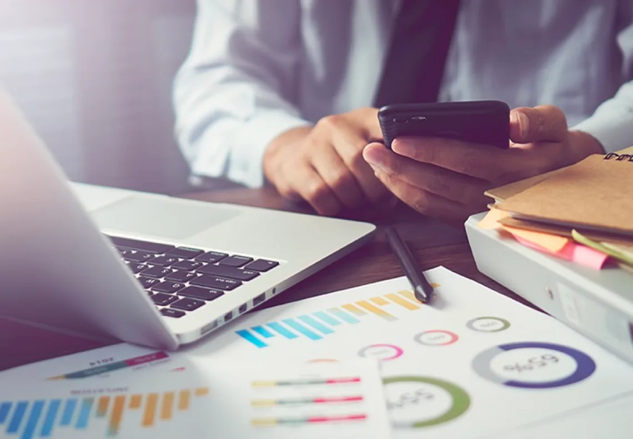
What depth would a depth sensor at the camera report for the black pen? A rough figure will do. Depth: 93 centimetres.
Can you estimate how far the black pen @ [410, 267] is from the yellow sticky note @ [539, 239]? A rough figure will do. Roughly 14 centimetres in a straight line.
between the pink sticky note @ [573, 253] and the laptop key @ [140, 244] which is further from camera I think the laptop key.
